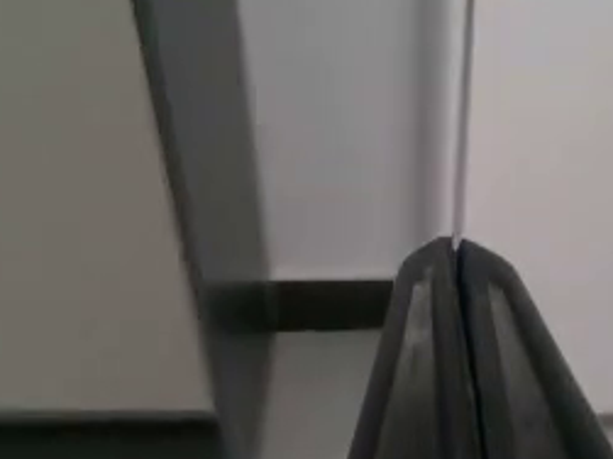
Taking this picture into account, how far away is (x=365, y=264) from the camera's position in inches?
32.68

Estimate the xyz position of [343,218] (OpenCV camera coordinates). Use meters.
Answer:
(0.039, -0.010, 0.800)

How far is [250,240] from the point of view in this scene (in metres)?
0.73

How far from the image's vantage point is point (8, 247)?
1.744 ft

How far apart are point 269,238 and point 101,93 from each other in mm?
370

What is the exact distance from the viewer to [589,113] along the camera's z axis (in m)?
0.45

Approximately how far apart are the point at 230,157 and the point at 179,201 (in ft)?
0.47

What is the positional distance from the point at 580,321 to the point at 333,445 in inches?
11.74

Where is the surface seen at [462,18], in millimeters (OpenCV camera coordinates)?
(84, -111, 425)

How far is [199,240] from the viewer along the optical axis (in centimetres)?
53.6

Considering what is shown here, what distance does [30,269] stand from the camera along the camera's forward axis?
0.54m

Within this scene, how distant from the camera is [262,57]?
0.71m

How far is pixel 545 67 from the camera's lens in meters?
0.43

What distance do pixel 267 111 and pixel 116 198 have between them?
10.39 inches

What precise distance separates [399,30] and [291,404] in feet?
1.21

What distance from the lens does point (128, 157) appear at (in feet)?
1.59

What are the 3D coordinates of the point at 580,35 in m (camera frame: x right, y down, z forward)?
(0.148, -0.104, 0.424)
